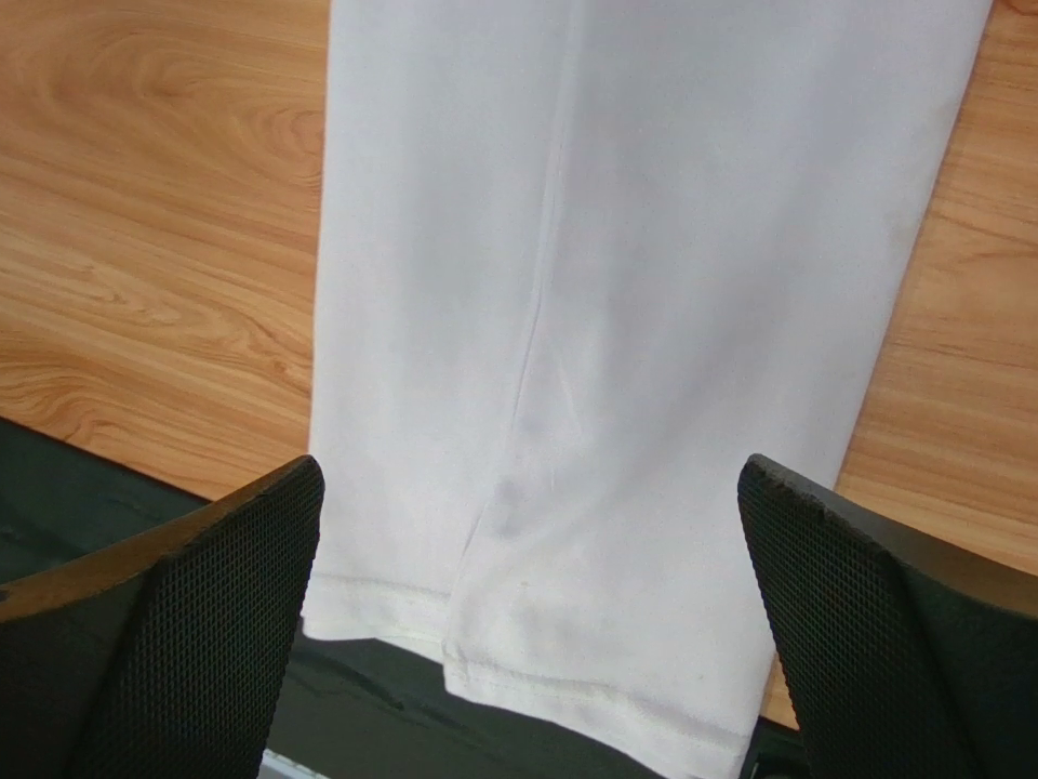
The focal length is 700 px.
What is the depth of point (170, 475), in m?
0.32
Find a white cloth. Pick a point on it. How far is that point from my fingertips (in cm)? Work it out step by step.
Where the fingertips would meet: at (534, 467), depth ≈ 14.9 cm
White cloth: at (629, 174), depth ≈ 23.3 cm
Ahead = object depth − fingertip depth = 23.3 − 14.9 = 8.4 cm
Right of the fingertips ≈ 3.2 cm
Down from the fingertips ≈ -8.8 cm
Straight-line distance = √(ahead² + right² + down²) = √(8.4² + 3.2² + (-8.8)²) = 12.6 cm
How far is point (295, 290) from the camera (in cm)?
28.1
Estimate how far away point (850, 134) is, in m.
0.21
